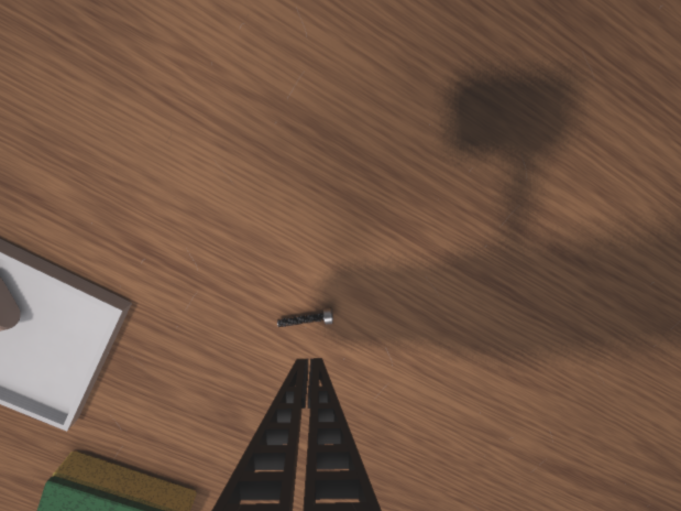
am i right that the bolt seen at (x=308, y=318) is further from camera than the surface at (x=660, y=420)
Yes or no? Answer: No
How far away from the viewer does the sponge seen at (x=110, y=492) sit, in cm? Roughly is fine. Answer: 25
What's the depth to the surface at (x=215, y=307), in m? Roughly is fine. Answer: 0.23
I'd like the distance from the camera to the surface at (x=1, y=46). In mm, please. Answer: 174
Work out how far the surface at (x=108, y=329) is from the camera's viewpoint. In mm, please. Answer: 217
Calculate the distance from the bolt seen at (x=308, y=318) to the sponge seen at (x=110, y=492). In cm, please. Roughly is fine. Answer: 20
